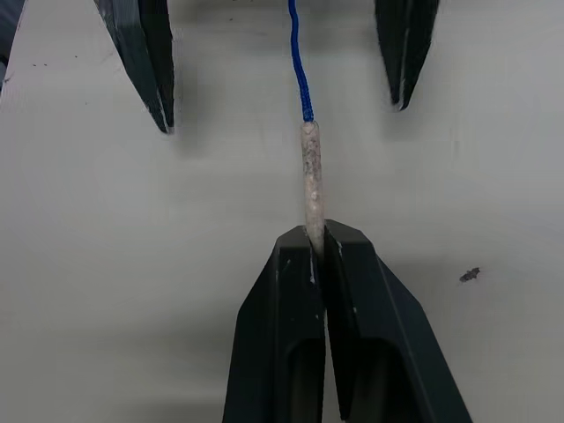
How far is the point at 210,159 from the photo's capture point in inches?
4.80

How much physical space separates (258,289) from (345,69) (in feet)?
0.322

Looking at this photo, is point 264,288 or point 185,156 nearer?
point 264,288

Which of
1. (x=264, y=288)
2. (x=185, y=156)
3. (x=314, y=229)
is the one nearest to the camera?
(x=264, y=288)

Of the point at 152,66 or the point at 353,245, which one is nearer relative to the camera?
the point at 353,245

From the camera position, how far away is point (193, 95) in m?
0.130

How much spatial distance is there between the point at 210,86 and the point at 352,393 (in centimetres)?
11.3

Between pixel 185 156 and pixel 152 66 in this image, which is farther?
pixel 185 156

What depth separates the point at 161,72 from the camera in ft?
0.334

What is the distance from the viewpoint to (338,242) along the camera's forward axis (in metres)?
0.076

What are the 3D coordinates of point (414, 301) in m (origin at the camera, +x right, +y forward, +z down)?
(0.026, 0.067, 0.018)

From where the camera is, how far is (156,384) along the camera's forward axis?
97mm

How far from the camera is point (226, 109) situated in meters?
0.128

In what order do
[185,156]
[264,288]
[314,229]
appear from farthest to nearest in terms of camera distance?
[185,156] > [314,229] > [264,288]

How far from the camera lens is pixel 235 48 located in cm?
13.6

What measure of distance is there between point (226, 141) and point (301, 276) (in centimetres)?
7.1

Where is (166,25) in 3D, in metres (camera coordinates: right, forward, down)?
(-0.035, 0.106, -0.056)

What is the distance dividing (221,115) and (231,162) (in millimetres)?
20

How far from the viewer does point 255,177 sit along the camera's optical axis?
4.70 inches

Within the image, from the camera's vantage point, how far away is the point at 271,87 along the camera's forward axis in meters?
0.131

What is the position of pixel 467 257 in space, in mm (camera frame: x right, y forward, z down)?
(61, 113, 16)

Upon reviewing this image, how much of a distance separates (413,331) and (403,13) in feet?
0.286
